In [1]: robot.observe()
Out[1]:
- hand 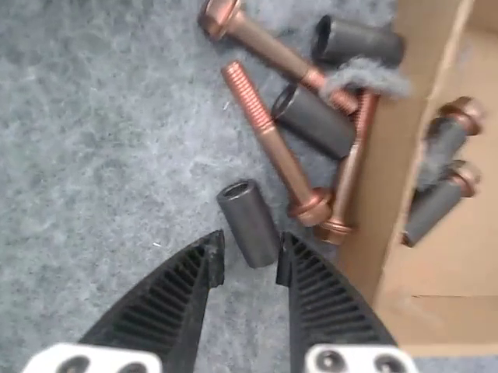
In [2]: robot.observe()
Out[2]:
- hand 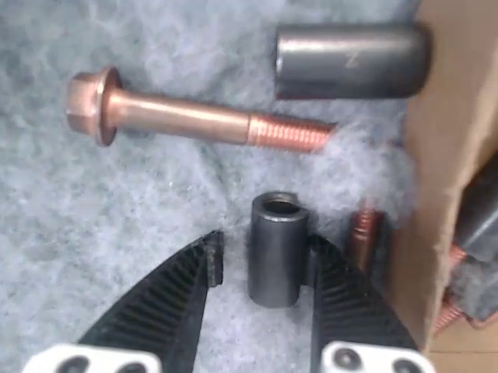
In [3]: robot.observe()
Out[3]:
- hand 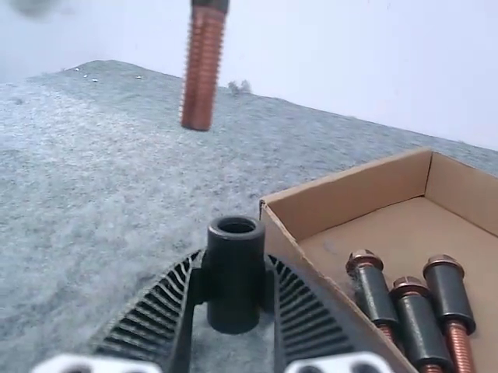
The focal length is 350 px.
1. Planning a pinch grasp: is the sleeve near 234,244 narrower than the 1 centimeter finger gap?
no
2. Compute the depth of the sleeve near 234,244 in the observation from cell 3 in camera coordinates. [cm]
11.6
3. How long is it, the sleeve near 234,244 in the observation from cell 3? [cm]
4.1
